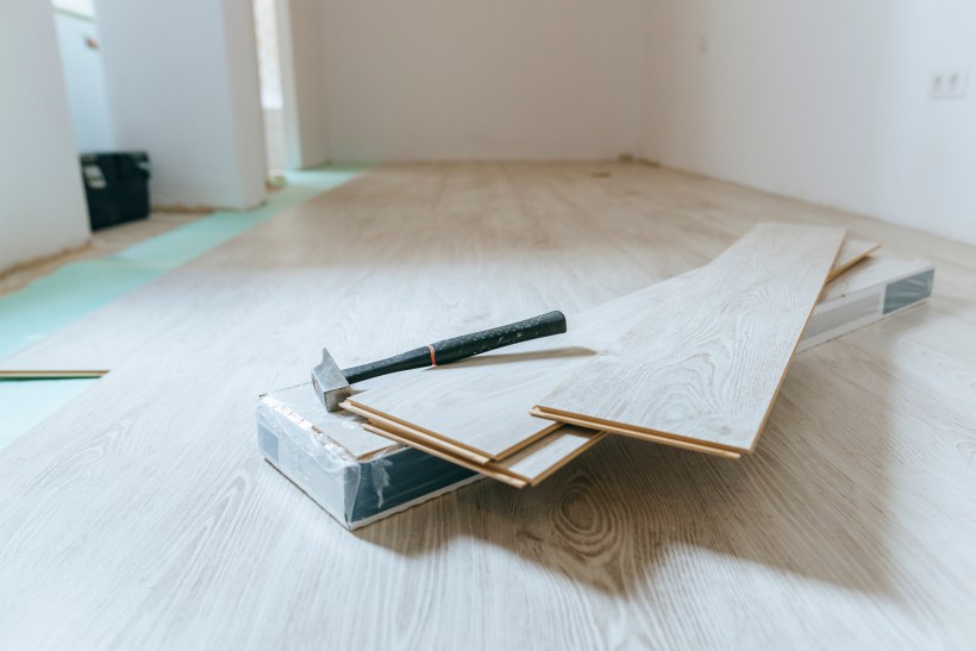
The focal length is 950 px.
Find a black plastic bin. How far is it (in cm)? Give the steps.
Pixel: (116, 187)
Endpoints: (112, 225), (119, 151)
Span in pixels = √((119 - 112)² + (225 - 151)²) = 74 px
Real span ≈ 24.6 cm
Depth = focal length · real span / span in pixels = 950 · 24.6 / 74 = 315.8 cm
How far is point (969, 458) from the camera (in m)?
1.185
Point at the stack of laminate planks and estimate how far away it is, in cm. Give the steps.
Pixel: (630, 367)
Endpoints: (373, 431), (876, 245)
Span in pixels = √((876 - 373)² + (431 - 245)²) = 536 px
Real span ≈ 67.2 cm
Depth = focal length · real span / span in pixels = 950 · 67.2 / 536 = 119.1 cm
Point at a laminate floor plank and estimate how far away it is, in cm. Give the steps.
Pixel: (520, 376)
Endpoints: (356, 405), (874, 244)
Span in pixels = √((874 - 356)² + (405 - 244)²) = 542 px
Real span ≈ 67.4 cm
Depth = focal length · real span / span in pixels = 950 · 67.4 / 542 = 118.1 cm
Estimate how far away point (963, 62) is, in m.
2.585
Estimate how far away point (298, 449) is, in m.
1.124
